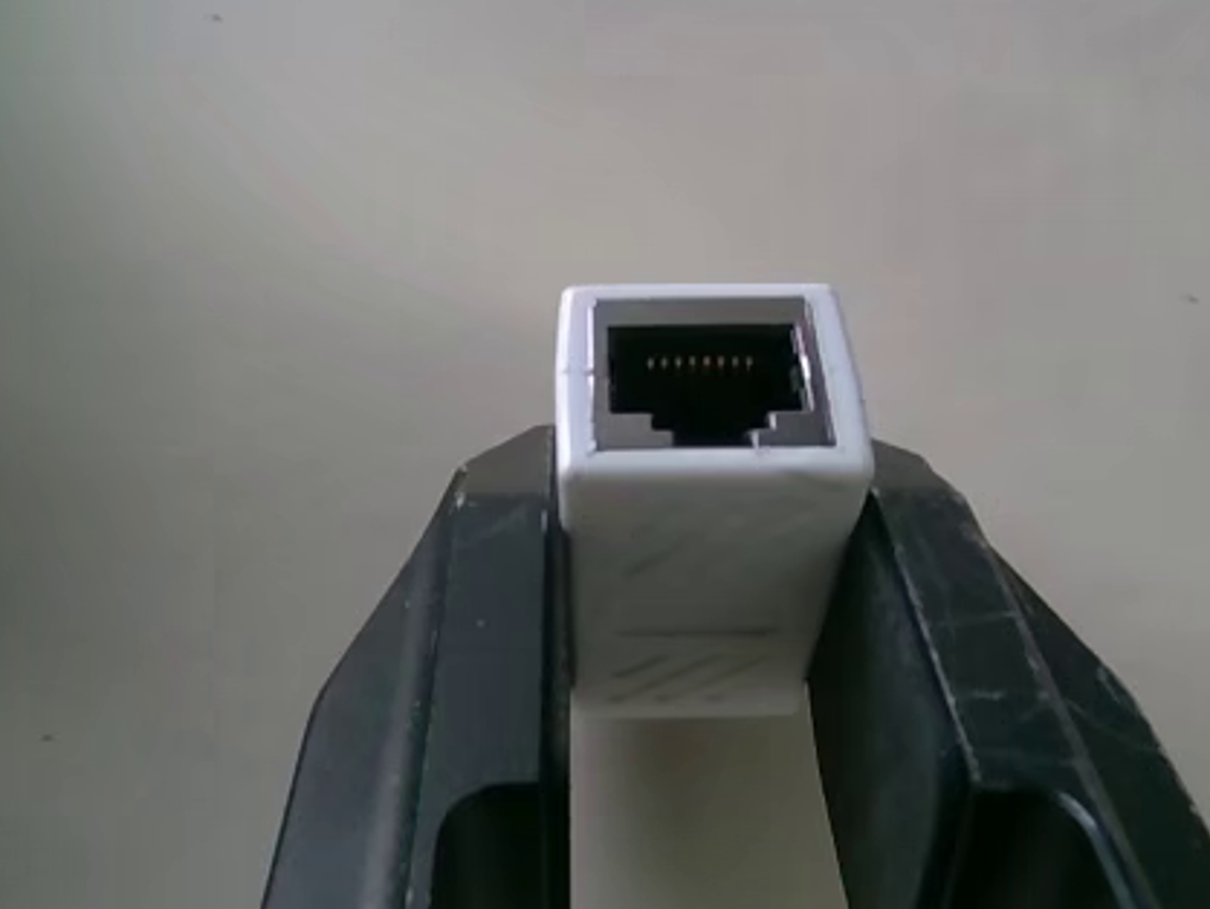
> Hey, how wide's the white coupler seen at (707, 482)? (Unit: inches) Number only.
0.8
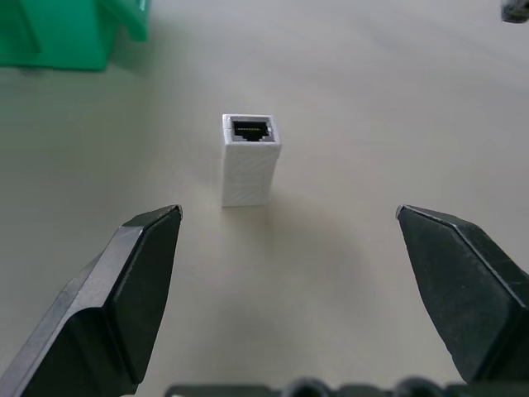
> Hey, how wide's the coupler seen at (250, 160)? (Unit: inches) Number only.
0.8
